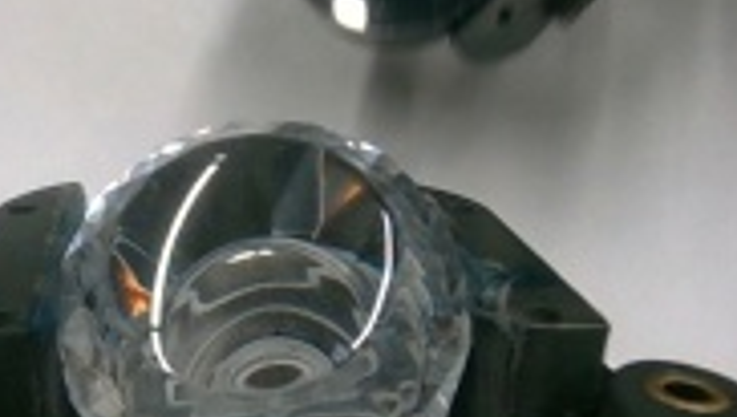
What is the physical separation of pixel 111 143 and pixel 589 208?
0.396 ft

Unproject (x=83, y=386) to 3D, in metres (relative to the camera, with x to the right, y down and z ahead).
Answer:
(-0.027, 0.017, 0.080)

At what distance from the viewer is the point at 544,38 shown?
26.5 centimetres

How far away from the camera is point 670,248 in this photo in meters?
0.224

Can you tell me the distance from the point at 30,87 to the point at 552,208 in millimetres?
141

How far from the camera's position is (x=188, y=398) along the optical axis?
80 mm

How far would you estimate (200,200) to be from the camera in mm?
93

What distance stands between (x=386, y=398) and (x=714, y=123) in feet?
0.634

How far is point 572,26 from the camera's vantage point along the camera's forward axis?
26.9 cm

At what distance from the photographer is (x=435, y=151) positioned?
23.6cm

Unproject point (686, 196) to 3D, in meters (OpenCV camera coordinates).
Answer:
(0.075, -0.002, 0.235)

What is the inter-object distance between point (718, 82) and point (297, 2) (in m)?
0.115

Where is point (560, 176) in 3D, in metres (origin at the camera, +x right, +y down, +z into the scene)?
(0.046, -0.007, 0.235)

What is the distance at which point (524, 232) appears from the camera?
222 millimetres

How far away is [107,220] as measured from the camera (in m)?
0.087

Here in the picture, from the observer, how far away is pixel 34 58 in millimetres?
244
